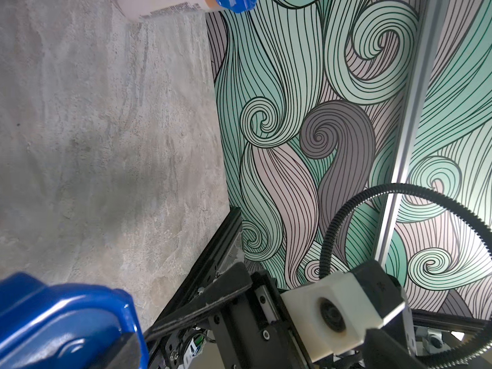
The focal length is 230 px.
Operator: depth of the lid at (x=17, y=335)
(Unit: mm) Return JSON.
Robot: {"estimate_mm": 64}
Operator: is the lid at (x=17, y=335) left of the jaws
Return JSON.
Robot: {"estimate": true}
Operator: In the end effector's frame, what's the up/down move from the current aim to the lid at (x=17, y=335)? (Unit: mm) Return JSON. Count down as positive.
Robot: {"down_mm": -29}
